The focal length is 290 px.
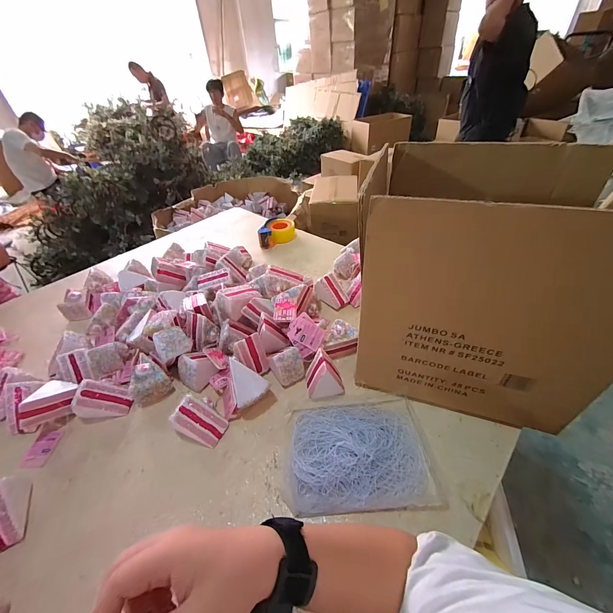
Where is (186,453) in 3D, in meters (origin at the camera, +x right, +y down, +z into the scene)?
(-0.200, 0.244, 0.480)

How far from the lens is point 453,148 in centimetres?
48.7

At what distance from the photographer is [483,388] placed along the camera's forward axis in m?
0.448

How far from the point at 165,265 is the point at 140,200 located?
1.919m

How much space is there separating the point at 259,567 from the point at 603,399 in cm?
186.0

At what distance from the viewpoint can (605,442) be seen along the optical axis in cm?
123.5

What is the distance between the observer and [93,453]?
0.487 meters

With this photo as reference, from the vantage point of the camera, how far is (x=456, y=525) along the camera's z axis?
38.3 centimetres

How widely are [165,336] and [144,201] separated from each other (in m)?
2.224

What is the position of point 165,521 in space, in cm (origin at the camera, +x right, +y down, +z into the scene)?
(-19.6, 30.0, 40.4)

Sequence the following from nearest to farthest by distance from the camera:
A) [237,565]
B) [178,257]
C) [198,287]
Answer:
[237,565]
[198,287]
[178,257]

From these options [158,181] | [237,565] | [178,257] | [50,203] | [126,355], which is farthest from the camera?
[158,181]

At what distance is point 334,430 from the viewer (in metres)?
0.474

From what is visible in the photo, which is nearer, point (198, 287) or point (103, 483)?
point (103, 483)

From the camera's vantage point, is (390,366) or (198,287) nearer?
(390,366)

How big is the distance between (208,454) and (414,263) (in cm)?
44.3

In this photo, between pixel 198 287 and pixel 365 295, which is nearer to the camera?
pixel 365 295

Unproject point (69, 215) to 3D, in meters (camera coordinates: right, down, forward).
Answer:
(-1.701, -0.649, 2.074)

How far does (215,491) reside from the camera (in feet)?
1.425

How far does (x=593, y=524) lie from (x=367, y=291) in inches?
52.14

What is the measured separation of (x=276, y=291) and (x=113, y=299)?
1.414 feet

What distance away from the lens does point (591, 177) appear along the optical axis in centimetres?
44.7

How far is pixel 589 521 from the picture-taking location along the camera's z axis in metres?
1.006
